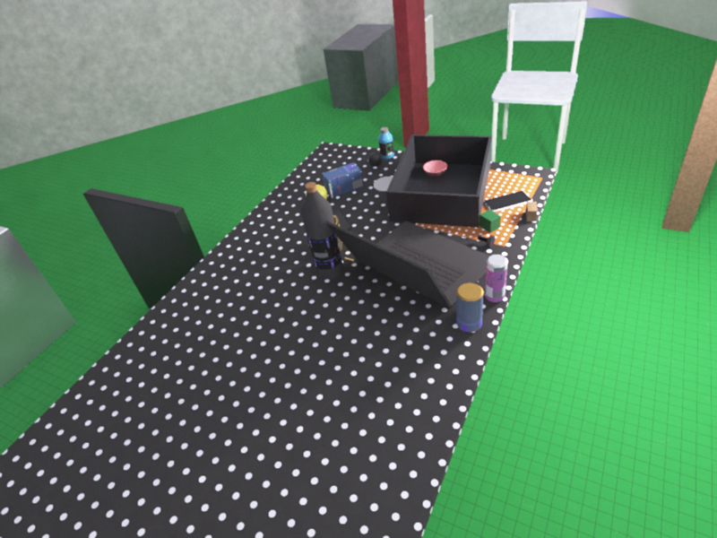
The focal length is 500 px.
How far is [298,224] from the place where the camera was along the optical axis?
1.793m

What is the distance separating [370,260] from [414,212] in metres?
0.297

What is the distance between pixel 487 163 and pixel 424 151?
0.300m

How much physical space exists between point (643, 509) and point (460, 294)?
1.010 metres

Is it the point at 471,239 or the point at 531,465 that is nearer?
the point at 471,239

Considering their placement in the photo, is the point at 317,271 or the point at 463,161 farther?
the point at 463,161

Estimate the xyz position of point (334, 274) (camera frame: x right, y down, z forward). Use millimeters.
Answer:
(-73, 18, 1546)

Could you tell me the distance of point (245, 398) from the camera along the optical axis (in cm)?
125.5

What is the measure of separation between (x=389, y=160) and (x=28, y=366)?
6.485 ft

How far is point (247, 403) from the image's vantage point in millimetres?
1244

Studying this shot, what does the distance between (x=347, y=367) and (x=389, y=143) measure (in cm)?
106.5

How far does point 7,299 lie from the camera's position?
89.79 inches

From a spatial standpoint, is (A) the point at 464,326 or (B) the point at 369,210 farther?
(B) the point at 369,210

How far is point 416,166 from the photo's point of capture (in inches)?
78.03

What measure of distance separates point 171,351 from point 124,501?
1.379ft

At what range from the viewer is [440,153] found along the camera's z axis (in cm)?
194.4

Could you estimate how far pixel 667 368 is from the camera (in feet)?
6.444

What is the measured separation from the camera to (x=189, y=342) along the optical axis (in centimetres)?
142.4

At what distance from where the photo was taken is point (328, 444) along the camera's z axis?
3.711 ft

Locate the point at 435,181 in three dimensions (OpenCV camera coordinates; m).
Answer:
(0.286, -0.326, 1.882)

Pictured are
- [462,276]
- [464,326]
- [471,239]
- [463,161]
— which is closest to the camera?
[464,326]

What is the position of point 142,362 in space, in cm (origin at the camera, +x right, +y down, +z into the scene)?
(-59.5, 25.9, 139.0)

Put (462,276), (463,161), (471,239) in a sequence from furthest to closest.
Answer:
(463,161) > (471,239) > (462,276)
